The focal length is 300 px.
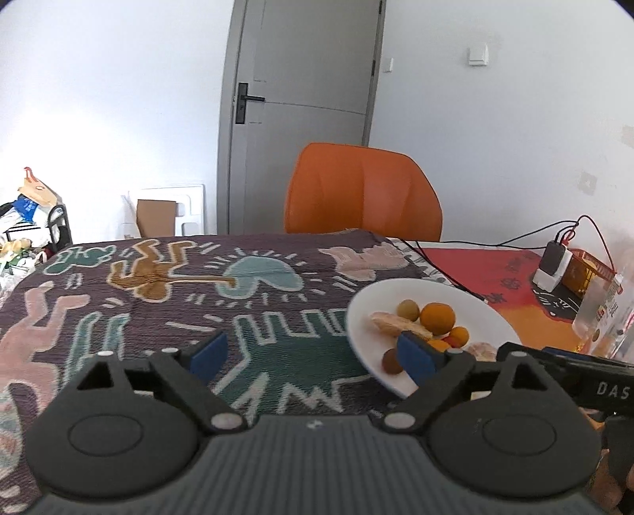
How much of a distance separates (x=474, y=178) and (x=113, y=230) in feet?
5.59

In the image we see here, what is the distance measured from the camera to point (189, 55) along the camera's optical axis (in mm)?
1169

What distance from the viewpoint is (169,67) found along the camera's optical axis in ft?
3.84

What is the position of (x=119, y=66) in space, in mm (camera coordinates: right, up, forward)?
(-1061, 1079, 1059)

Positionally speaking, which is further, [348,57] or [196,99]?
[348,57]

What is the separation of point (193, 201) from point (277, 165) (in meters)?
0.52

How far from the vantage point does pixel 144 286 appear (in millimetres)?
338

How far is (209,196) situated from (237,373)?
59.68 inches

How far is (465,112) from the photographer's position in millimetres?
929

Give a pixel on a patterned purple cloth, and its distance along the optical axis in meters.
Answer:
(159, 285), 0.344 meters

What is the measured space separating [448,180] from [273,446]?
123.9 cm

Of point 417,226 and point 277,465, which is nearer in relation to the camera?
point 277,465

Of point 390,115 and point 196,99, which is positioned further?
point 390,115

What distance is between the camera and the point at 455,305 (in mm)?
343

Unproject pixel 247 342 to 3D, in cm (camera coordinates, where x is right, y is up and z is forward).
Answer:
(-6.8, -7.8, 28.7)

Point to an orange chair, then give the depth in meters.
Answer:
(363, 194), 0.827 meters

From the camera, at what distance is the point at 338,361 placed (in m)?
0.28

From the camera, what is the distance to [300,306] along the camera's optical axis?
0.35m

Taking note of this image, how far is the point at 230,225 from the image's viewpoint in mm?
1705

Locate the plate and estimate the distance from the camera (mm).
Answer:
(365, 309), 312 mm
